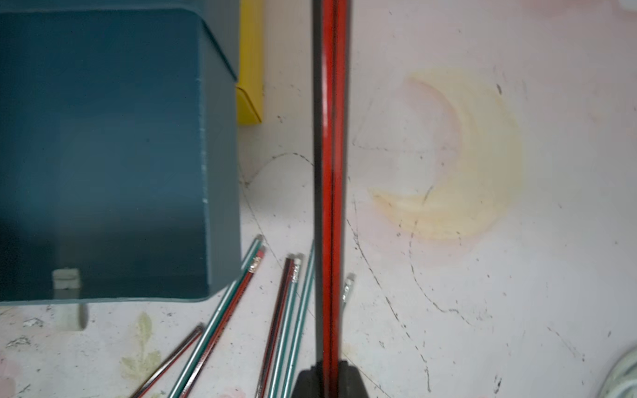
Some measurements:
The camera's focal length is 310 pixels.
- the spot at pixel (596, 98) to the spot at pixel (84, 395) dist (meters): 0.526
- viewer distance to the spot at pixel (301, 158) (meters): 0.292
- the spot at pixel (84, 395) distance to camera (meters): 0.272
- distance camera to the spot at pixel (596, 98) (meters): 0.288
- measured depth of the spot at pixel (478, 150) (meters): 0.287
